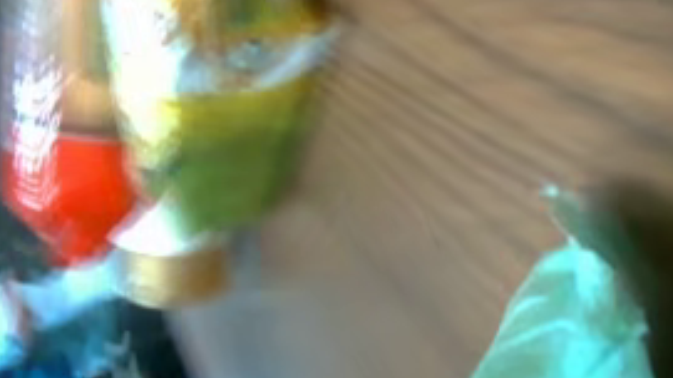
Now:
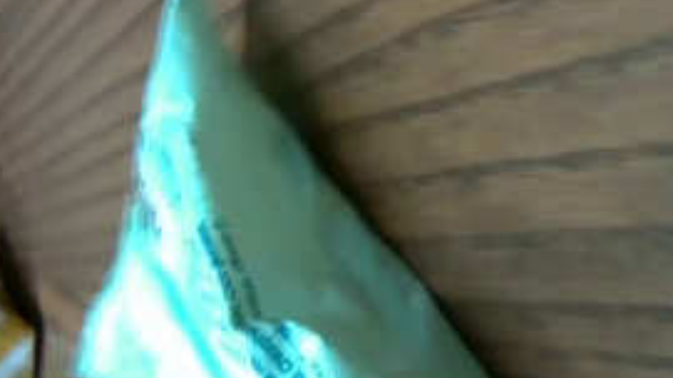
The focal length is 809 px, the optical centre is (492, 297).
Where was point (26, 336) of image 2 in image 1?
[306, 27]
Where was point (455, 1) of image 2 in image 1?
out of view
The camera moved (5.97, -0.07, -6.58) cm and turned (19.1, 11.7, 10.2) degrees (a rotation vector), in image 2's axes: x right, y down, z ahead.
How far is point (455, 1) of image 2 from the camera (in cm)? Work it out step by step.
In image 1: out of view, so can't triangulate
Depth ≈ 9.9 cm
